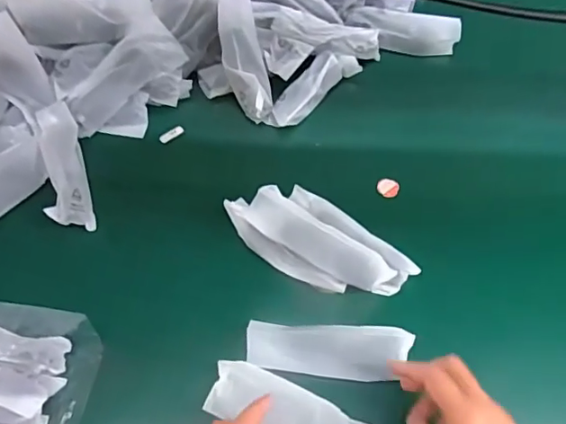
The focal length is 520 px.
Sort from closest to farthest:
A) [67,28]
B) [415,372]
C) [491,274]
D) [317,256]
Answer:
[415,372] < [317,256] < [67,28] < [491,274]

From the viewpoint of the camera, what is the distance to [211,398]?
0.48 metres

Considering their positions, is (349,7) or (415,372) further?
(349,7)

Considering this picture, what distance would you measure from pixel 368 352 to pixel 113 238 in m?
0.32

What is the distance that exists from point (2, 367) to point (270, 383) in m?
0.24

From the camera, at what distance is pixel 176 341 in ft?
2.12

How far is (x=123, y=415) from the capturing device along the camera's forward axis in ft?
1.95

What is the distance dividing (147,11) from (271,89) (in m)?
0.17

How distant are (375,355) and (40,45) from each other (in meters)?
0.50

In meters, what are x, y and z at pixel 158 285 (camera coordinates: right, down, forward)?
(-0.153, 0.090, 0.640)

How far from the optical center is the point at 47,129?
23.02 inches

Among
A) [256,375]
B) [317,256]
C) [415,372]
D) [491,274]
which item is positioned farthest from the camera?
[491,274]

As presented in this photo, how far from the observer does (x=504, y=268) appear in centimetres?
65.1

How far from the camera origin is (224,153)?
2.158 feet

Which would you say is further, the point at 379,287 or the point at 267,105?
the point at 267,105

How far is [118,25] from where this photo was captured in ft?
1.94

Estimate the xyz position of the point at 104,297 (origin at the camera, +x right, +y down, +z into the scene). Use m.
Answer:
(-0.205, 0.099, 0.597)

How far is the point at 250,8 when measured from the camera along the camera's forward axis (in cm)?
61.5

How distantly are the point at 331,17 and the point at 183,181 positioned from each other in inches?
11.13

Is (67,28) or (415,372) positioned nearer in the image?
(415,372)

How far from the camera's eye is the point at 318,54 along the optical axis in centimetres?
64.4

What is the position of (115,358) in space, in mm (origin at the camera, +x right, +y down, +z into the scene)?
(-194, 171, 602)

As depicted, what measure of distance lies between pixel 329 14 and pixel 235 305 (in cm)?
39.7
